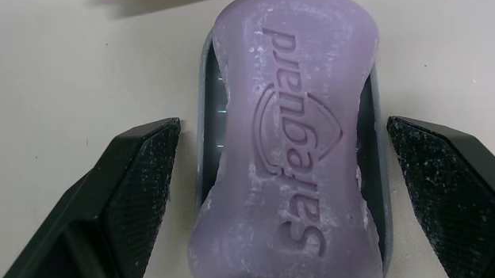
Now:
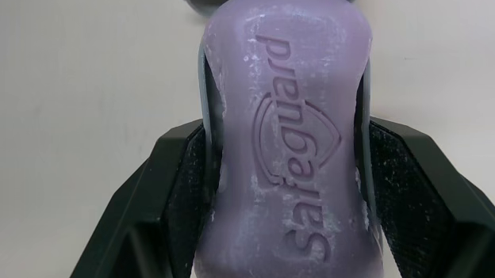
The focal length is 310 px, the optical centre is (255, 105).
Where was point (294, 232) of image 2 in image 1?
moved
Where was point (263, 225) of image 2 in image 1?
moved
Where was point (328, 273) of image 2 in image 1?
moved
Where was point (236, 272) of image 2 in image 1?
moved
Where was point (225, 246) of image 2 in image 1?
moved
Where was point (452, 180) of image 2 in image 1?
on the gripper
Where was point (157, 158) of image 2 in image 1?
on the gripper
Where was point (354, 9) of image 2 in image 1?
moved
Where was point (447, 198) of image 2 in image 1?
on the gripper
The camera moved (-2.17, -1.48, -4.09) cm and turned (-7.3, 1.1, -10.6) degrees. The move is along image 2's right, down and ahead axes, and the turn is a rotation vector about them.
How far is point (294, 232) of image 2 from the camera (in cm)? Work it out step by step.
Match in image 1: it moved, so can't triangulate
Depth by eye ≈ 7.1 cm
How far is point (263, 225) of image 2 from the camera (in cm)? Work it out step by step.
Match in image 1: it moved, so can't triangulate
Depth by eye ≈ 7.2 cm
